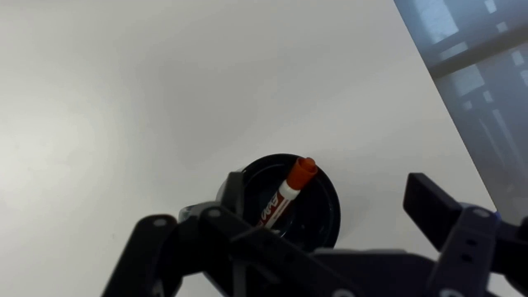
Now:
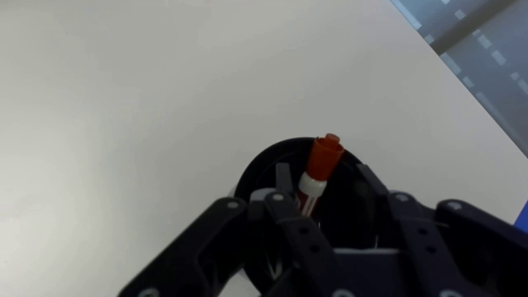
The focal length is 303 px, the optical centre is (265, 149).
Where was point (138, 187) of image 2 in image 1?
[160, 158]
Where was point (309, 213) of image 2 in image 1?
[282, 209]
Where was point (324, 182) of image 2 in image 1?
[298, 191]
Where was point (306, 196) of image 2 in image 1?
[282, 198]
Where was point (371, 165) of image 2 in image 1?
[349, 175]
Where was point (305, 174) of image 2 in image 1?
[285, 182]
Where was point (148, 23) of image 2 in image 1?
[189, 21]
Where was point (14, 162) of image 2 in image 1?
[71, 122]
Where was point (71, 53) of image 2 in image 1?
[124, 39]
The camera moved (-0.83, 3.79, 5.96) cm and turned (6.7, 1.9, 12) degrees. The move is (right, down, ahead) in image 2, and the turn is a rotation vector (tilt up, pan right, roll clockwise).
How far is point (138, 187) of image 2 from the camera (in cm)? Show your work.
Same point in image 1: (160, 158)
Lens distortion: small
With the camera's turn undone = (160, 158) rotated by (-6.7, -1.9, -12) degrees = (155, 217)
Parallax in y = 217 − 187 = 30 px
Pixels from centre = 217 − 149 = 68 px
Depth = (focal length × move down − pixels from centre × move ahead) ÷ parallax = (303 × 3.79 − 68 × 5.96) ÷ 30 = (1148.37 − 405.28) ÷ 30 = 743.09 ÷ 30 = 24.8 cm
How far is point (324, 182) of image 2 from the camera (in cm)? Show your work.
Same point in image 1: (298, 191)
Lens distortion: small
With the camera's turn undone = (298, 191) rotated by (-6.7, -1.9, -12) degrees = (300, 220)
Parallax in y = 220 − 182 = 38 px
Pixels from centre = 220 − 149 = 71 px
Depth = (focal length × move down − pixels from centre × move ahead) ÷ parallax = (303 × 3.79 − 71 × 5.96) ÷ 38 = (1148.37 − 423.16) ÷ 38 = 725.21 ÷ 38 = 19.1 cm
